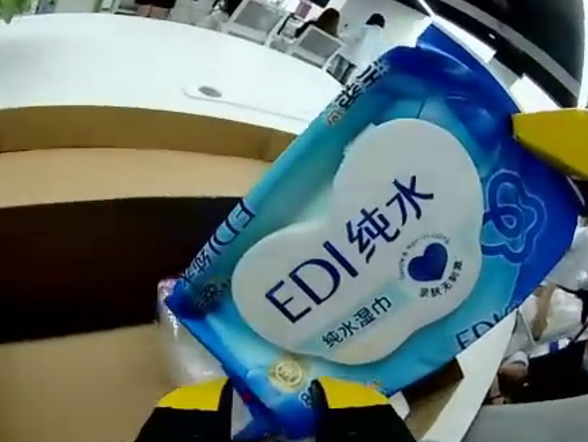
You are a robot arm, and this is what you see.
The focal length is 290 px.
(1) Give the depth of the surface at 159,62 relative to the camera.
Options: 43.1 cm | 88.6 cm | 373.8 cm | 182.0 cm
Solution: 43.1 cm
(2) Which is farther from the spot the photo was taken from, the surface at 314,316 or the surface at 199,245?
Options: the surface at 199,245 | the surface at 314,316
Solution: the surface at 199,245
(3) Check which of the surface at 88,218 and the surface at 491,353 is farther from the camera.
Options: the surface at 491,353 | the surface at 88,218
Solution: the surface at 491,353
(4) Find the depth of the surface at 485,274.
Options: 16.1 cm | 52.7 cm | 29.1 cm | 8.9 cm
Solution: 8.9 cm
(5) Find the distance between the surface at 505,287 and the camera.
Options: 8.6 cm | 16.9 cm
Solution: 8.6 cm
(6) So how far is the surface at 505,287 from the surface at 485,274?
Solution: 1.2 cm
